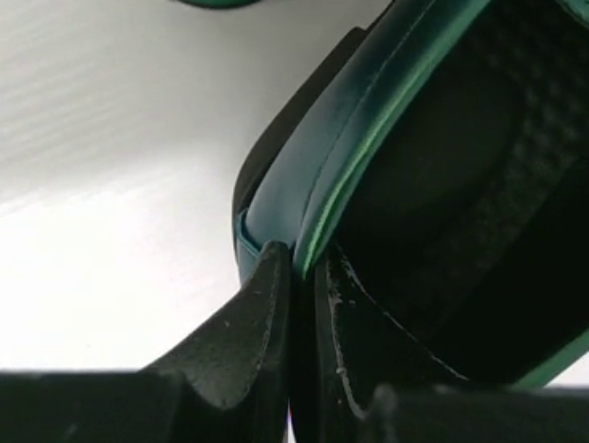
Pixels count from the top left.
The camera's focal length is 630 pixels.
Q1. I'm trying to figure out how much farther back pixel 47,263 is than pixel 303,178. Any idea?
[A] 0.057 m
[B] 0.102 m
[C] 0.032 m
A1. B

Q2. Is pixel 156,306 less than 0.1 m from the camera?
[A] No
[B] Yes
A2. A

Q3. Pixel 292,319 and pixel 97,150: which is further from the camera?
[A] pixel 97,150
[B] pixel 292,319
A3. A

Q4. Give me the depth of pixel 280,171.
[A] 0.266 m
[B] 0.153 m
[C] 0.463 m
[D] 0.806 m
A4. B

